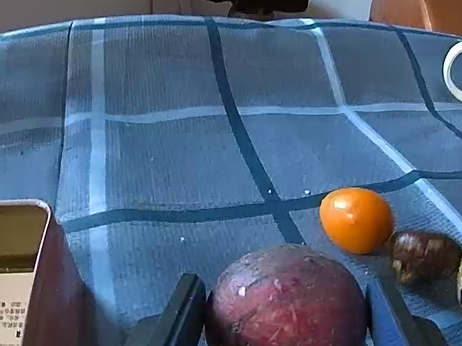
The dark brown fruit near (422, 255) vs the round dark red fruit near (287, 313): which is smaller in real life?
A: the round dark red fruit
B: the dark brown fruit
B
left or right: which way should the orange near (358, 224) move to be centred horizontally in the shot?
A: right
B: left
B
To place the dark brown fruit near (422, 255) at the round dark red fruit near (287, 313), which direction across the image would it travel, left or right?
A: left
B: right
A
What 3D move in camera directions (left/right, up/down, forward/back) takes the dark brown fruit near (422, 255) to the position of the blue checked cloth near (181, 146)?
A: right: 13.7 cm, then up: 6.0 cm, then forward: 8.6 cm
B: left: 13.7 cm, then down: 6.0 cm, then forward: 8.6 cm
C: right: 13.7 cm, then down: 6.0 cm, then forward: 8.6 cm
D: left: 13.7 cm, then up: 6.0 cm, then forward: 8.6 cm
D
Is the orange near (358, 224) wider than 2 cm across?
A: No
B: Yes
B
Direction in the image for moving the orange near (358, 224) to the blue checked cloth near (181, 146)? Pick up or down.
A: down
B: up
B
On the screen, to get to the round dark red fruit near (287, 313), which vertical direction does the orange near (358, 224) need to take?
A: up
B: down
B
